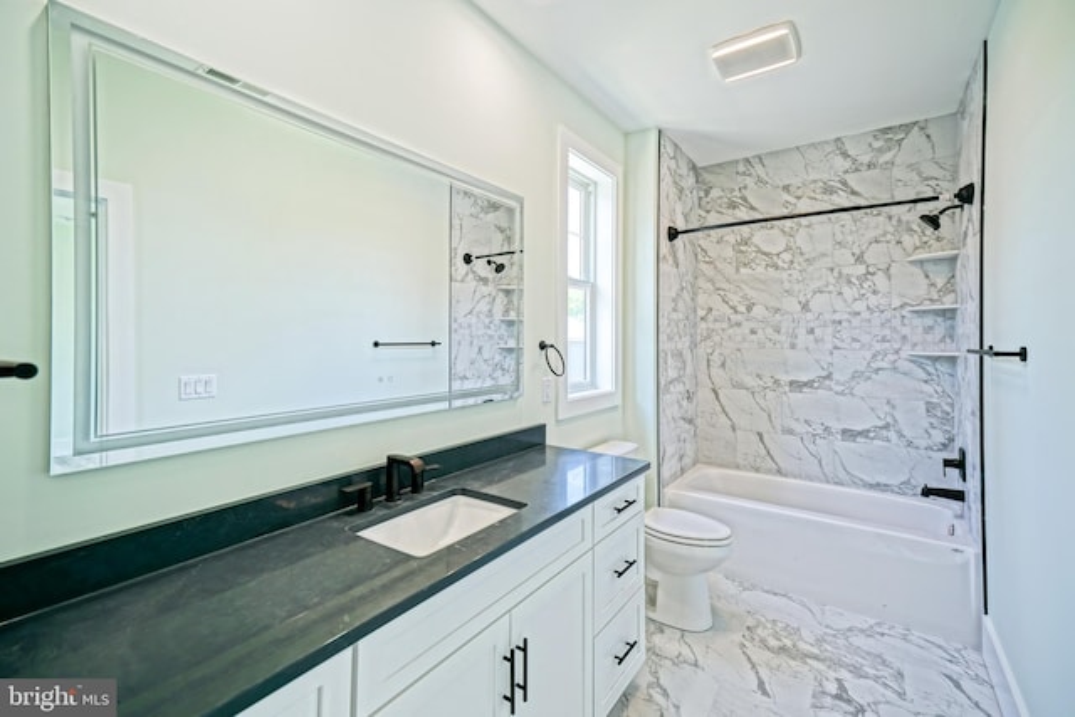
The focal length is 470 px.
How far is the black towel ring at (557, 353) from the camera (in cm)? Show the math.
Edges: (543, 340), (561, 377)
Physical size ≈ 19.9 cm
Size in pixels = √((561 - 543)² + (377 - 340)²) = 41 px
Distance from the camera = focal length × physical size / size in pixels = 470 × 19.9 / 41 = 228.1 cm
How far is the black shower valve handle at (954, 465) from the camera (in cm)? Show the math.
Edges: (963, 448), (963, 482)
Physical size ≈ 18.5 cm
Size in pixels = 482 - 448 = 34 px
Distance from the camera = focal length × physical size / size in pixels = 470 × 18.5 / 34 = 255.7 cm
